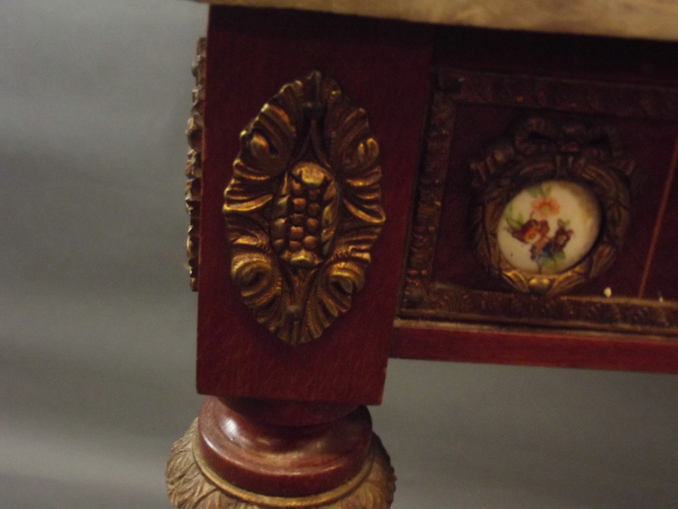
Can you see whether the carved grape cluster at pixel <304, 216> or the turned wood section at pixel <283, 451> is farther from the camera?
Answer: The turned wood section.
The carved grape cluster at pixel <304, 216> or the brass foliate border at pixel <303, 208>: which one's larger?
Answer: The brass foliate border.
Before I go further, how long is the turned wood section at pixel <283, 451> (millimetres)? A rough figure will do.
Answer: 58 mm.
